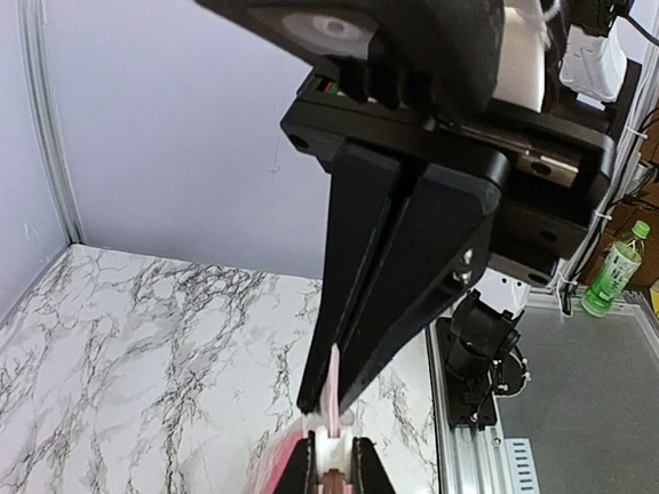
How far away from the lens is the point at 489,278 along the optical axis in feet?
1.385

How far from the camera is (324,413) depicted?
10.1 cm

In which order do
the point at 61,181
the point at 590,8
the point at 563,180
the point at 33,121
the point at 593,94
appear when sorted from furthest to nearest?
the point at 61,181
the point at 33,121
the point at 593,94
the point at 590,8
the point at 563,180

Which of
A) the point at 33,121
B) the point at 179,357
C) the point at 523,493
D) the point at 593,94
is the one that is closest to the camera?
the point at 593,94

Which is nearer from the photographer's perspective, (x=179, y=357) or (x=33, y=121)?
(x=179, y=357)

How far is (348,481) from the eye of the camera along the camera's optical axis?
81 millimetres

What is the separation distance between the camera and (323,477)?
0.081 m

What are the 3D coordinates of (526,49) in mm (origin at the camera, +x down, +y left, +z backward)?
(-45, -45, -72)

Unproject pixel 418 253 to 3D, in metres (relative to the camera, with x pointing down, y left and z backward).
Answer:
(0.002, -0.022, -0.094)

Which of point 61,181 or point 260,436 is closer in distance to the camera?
point 260,436

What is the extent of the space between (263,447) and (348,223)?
0.404 m

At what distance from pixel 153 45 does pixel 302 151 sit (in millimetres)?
527

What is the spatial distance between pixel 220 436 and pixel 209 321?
0.195m

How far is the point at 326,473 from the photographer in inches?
3.21

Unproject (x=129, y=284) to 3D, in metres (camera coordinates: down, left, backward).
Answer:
(0.064, 0.349, -0.612)

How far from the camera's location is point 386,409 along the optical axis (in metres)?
0.472

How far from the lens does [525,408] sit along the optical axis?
1.557ft

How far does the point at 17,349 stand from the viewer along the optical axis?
1.506 feet

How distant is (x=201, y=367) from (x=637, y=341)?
0.803m

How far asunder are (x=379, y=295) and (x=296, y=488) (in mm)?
52

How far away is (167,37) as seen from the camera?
0.489 meters

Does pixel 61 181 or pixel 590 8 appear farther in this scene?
pixel 61 181

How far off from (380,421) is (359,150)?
437 mm
